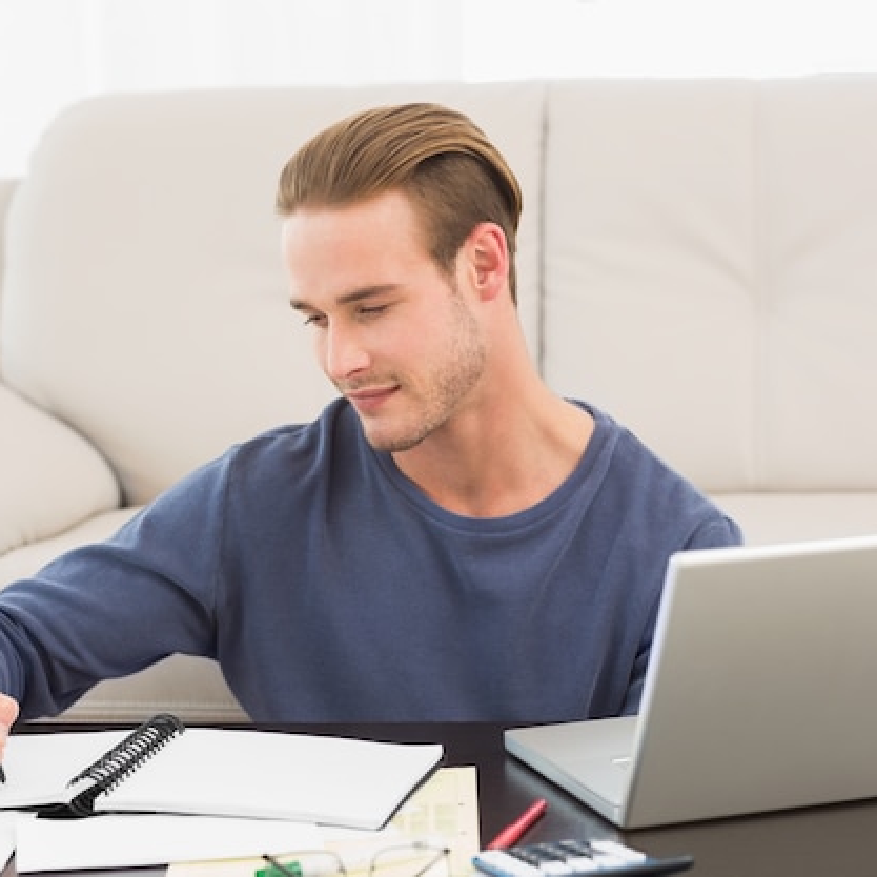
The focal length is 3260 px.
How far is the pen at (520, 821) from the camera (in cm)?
191.9
